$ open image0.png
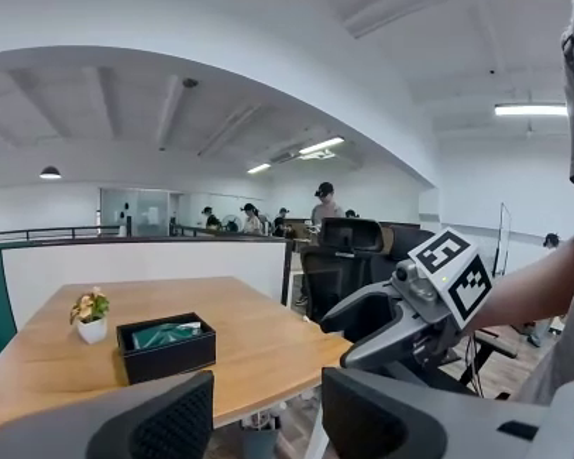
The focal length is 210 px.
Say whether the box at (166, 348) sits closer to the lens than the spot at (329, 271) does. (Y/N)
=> Y
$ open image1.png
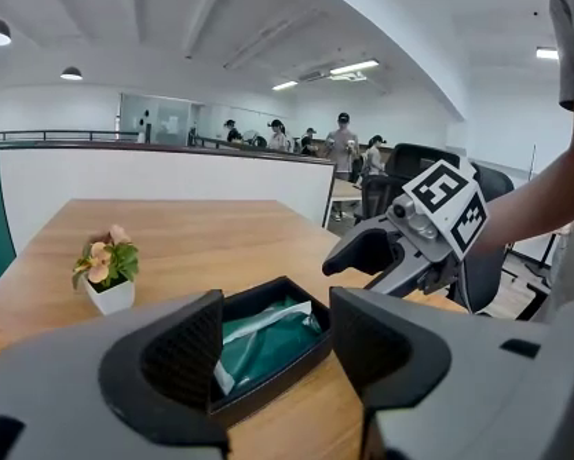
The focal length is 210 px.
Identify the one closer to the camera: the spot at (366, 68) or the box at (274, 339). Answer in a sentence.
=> The box at (274, 339) is closest.
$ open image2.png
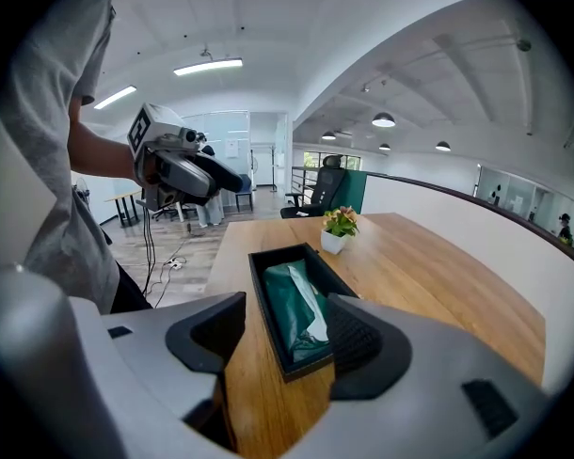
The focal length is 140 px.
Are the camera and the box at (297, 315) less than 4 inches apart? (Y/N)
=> N
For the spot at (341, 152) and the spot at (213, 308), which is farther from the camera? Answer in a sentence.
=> The spot at (341, 152) is more distant.
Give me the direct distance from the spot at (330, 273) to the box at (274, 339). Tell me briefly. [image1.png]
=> About 4.2 inches apart.
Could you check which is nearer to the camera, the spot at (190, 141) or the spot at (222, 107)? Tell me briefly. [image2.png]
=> Looks like the spot at (190, 141).
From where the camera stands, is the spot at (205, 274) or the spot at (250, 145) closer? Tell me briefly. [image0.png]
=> Looks like the spot at (205, 274).
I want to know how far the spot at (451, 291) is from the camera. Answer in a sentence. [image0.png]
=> The camera is 7.0 inches from the spot at (451, 291).
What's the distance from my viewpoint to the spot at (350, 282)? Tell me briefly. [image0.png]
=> 40.2 inches.
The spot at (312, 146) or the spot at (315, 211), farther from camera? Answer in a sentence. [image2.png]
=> I'd go with the spot at (312, 146).
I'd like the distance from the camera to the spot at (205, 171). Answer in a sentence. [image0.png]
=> I'd estimate 222.8 inches.
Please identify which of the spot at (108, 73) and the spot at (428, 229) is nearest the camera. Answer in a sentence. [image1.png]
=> That would be the spot at (428, 229).
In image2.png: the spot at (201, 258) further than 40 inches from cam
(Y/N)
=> Y
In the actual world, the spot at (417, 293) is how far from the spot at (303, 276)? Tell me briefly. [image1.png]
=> Looks like 12.4 inches.
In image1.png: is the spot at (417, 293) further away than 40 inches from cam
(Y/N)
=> N
